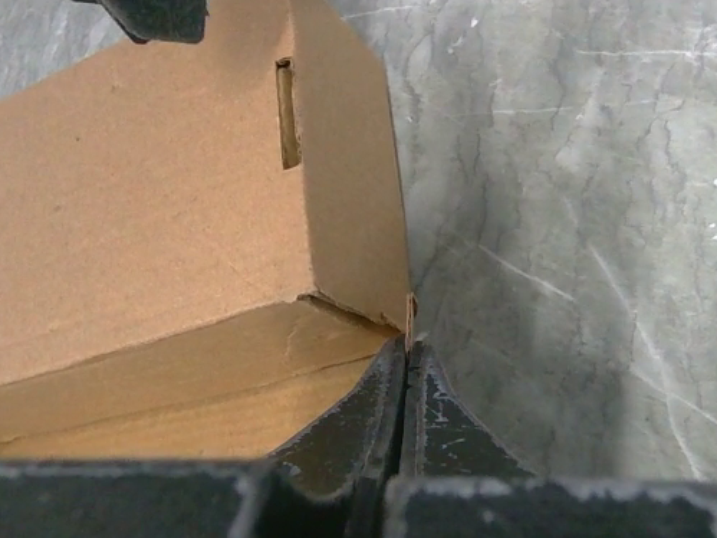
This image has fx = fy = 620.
ok so point <99, 115> and point <572, 314>, which one is further away from the camera in this shot point <99, 115>
How far away from the viewer does point <618, 368> sit? In inches, please. about 5.8 inches
If I'm looking through this camera, how far away is point <365, 190>? In inches, please. about 6.5 inches
Please report the distance between the lens and point <650, 271>. In inches, please. about 5.9 inches
Could you work out the distance between point <607, 108> and point <365, 190>? In inches, please. about 2.8 inches
